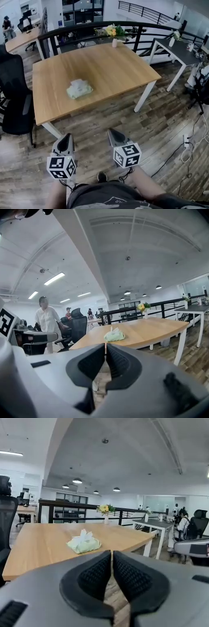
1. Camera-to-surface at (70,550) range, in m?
Roughly 0.50m from the viewpoint.
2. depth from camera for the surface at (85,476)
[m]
Looks like 5.71m.
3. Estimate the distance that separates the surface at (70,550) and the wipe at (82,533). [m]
About 0.12m.
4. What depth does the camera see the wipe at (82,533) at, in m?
It's roughly 0.52m from the lens.
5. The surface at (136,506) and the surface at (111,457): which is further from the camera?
It's the surface at (136,506).
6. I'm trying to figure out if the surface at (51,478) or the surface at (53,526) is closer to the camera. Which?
It's the surface at (53,526).
